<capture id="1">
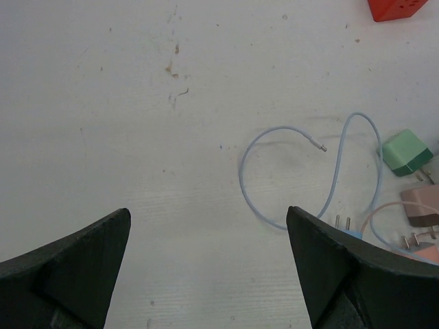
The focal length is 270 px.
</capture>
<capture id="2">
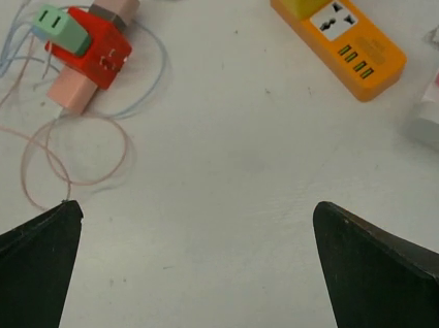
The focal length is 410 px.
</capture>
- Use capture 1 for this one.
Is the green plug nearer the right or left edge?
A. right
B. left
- A
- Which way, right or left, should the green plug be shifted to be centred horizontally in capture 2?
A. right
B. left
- A
